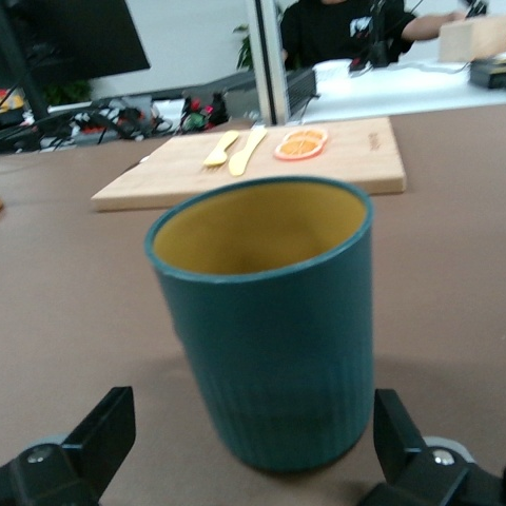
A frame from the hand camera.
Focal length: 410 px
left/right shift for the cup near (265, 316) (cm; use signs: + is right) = 0.6
